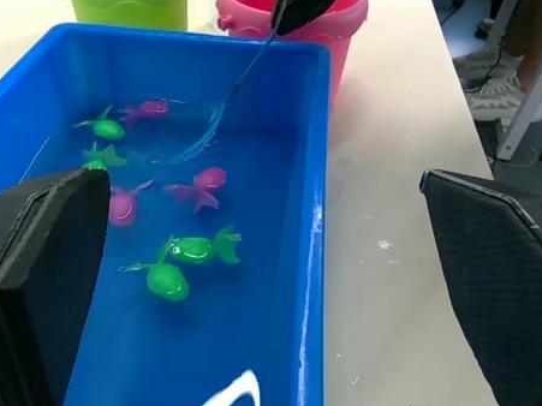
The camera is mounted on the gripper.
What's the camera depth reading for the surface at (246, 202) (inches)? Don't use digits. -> Eleven inches.
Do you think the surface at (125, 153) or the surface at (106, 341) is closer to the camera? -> The surface at (106, 341).
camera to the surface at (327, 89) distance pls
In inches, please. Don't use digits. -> Ten inches.
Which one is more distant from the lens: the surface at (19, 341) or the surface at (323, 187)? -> The surface at (323, 187).
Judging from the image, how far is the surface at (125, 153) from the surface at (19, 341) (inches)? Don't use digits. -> Eleven inches.
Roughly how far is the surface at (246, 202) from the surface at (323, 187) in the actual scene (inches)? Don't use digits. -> Three inches.
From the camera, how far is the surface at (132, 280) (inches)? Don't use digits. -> Ten inches.
